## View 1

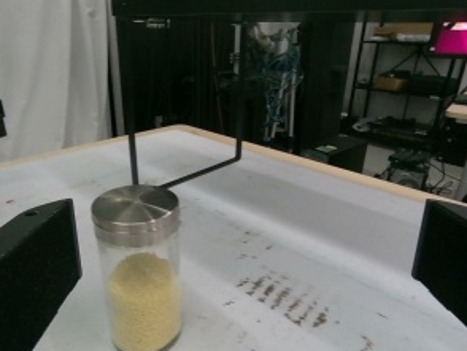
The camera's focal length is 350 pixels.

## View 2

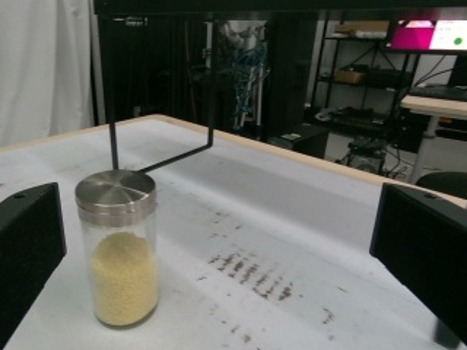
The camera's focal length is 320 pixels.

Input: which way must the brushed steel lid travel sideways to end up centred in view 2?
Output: right
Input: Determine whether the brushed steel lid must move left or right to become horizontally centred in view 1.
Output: right
